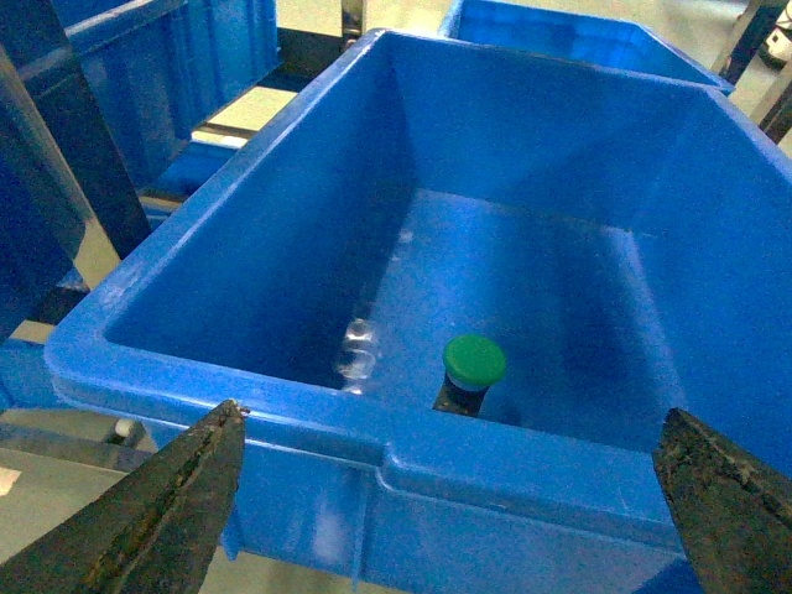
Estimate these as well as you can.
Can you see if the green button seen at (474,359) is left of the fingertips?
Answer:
No
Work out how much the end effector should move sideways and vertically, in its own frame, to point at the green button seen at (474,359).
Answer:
1.2 in right, 4.2 in down
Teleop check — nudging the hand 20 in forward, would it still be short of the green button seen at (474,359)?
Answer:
No
